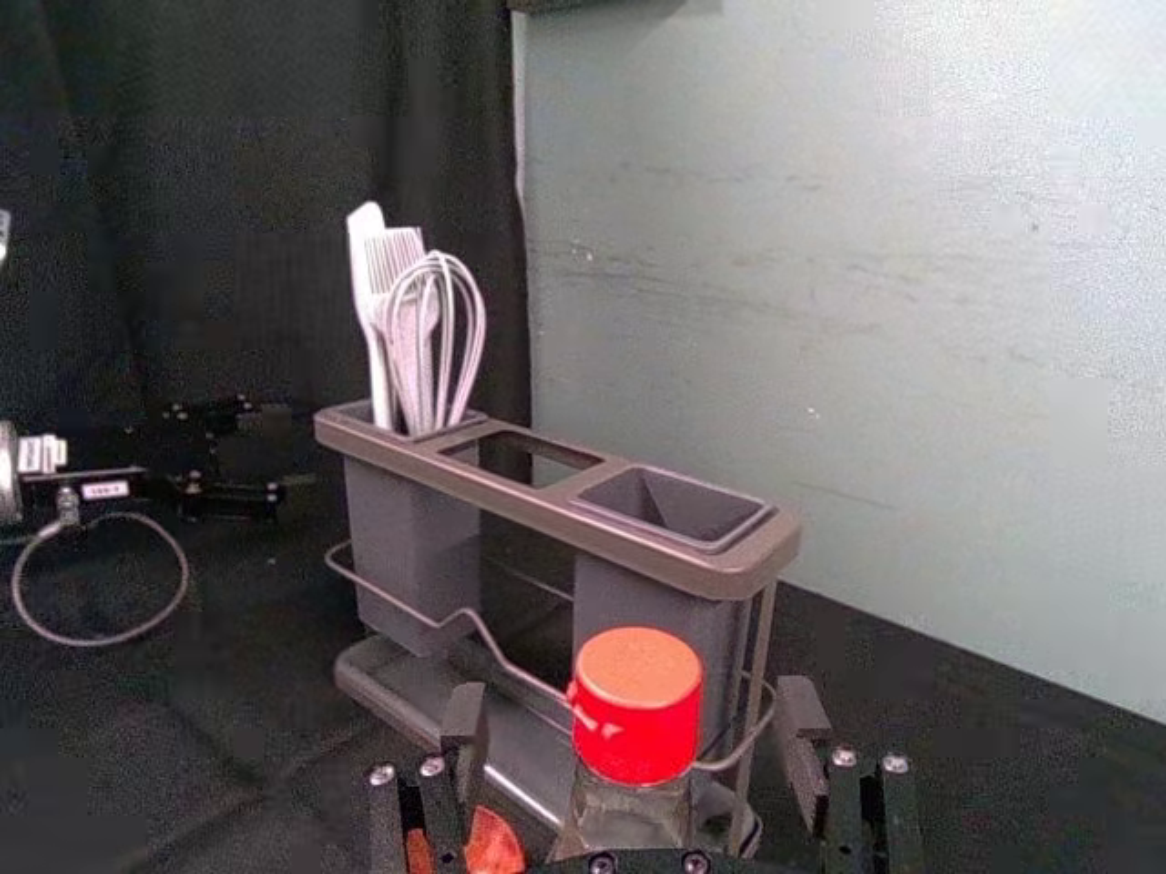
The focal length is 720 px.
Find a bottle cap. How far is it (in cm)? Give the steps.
Pixel: (633, 696)
Edge pixels: (629, 784), (638, 627)
Apparent size = sqrt((638 - 629)^2 + (784 - 627)^2) = 157 px
True size ≈ 3.4 cm
Depth = focal length * true size / apparent size = 720 * 3.4 / 157 = 15.6 cm
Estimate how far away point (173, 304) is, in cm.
82.5
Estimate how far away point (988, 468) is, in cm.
69.5
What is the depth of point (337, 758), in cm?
35.8
